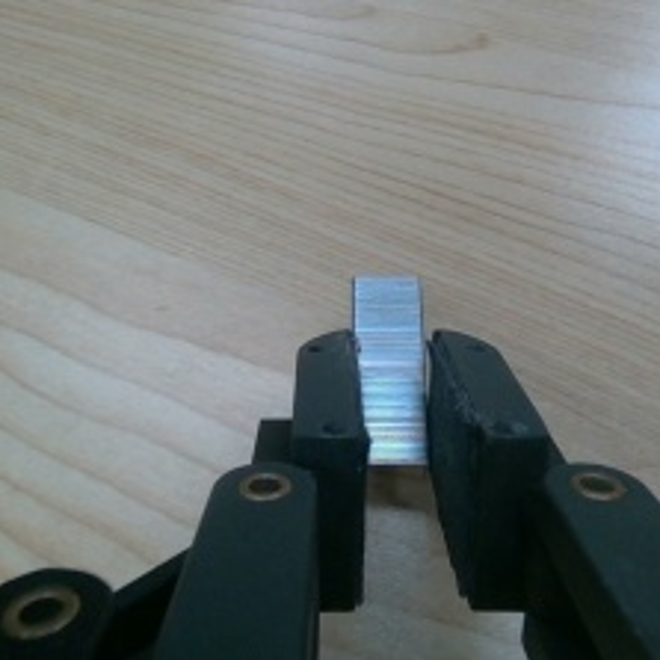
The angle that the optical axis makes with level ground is 59°.
